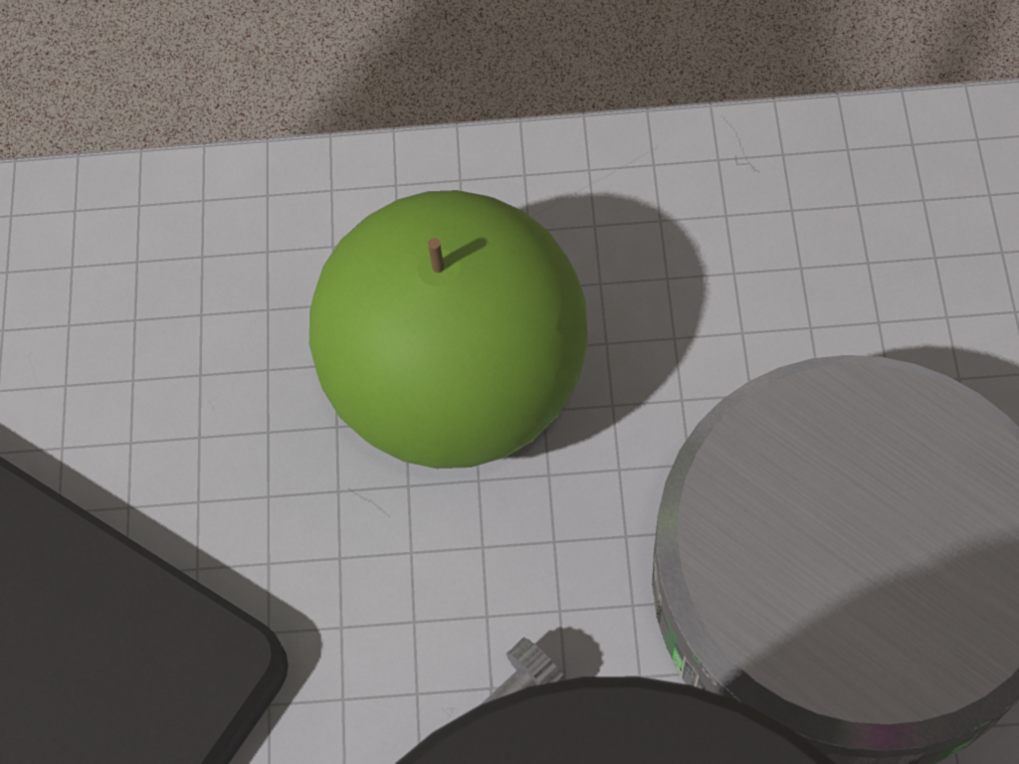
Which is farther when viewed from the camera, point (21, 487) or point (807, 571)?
point (21, 487)

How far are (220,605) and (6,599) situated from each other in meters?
0.05

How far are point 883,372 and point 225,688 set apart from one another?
155 millimetres

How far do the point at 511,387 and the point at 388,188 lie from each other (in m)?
0.09

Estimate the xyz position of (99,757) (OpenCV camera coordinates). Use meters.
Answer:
(-0.086, 0.079, 0.344)

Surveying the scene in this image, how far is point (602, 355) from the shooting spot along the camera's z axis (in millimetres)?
391

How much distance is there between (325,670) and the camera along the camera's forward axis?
362mm

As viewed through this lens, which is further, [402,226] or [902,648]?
[402,226]

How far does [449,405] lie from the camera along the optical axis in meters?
0.34

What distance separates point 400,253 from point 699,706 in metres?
0.16

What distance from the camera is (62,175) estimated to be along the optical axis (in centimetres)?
41.9

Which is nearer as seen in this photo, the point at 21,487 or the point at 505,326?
the point at 505,326

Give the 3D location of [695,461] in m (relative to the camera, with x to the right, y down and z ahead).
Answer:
(0.039, 0.016, 0.341)

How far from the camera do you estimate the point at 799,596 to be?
328mm

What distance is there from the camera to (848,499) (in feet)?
1.10

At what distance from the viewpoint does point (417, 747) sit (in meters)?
0.21

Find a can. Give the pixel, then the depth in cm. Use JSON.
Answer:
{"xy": [848, 557], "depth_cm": 33.1}

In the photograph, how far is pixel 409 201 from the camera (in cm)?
35.3
